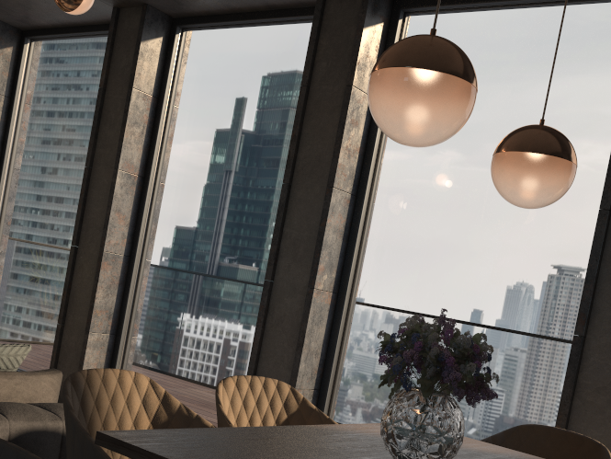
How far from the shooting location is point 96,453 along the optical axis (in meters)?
1.90

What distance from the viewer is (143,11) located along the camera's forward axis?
6058mm

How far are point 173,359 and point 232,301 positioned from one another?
0.67m

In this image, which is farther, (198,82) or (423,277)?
(198,82)

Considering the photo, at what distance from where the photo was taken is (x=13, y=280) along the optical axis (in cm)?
698

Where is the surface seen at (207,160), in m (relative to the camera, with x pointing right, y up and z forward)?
(-0.70, 0.48, 5.86)

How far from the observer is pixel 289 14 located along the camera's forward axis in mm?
5582

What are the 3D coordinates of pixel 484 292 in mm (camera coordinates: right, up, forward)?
(980, -348, 4458)

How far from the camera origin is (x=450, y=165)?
15.5ft

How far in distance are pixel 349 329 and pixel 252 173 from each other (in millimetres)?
1349

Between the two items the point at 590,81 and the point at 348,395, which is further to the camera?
the point at 348,395

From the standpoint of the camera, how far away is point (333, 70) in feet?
16.4

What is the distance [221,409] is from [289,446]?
2.06 feet

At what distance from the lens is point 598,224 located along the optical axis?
3881 millimetres

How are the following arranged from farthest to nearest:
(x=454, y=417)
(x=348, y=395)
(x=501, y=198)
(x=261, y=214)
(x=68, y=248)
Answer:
1. (x=68, y=248)
2. (x=261, y=214)
3. (x=348, y=395)
4. (x=501, y=198)
5. (x=454, y=417)

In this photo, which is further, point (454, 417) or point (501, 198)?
point (501, 198)

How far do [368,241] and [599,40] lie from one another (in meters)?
1.64

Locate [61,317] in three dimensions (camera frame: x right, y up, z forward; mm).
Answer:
(-1850, -663, 6060)

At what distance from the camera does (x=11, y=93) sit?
24.1 ft

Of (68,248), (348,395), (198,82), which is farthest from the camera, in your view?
(68,248)

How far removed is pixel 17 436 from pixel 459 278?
2.73m

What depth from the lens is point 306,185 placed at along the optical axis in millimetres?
4962

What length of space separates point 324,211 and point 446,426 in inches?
115
